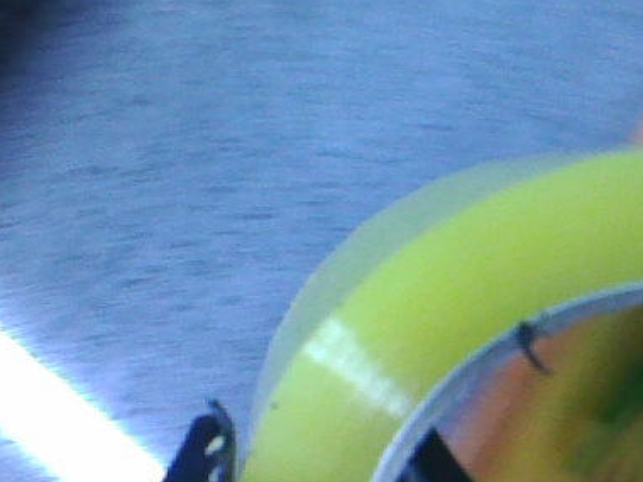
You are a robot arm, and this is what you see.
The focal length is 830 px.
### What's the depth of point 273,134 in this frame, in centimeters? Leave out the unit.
28.4

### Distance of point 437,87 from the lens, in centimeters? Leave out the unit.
28.6

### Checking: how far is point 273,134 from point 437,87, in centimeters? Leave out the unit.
5.8

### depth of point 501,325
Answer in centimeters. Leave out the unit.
8.4

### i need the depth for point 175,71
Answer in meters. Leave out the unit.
0.288

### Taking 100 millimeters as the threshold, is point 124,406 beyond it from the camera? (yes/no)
yes

